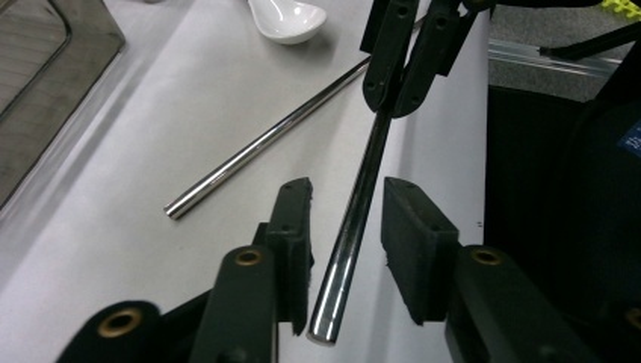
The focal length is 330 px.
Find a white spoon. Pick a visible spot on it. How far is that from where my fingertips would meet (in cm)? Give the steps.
Where the fingertips would meet: pixel (348, 203), depth ≈ 11.4 cm
White spoon: pixel (286, 18), depth ≈ 22.7 cm
Ahead = object depth − fingertip depth = 22.7 − 11.4 = 11.3 cm
Right of the fingertips ≈ -3.3 cm
Down from the fingertips ≈ -12.0 cm
Total distance = √(ahead² + right² + down²) = √(11.3² + (-3.3)² + (-12.0)²) = 16.8 cm
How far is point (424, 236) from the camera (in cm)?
7.4
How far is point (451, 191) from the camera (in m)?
0.176
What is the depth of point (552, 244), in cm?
20.8
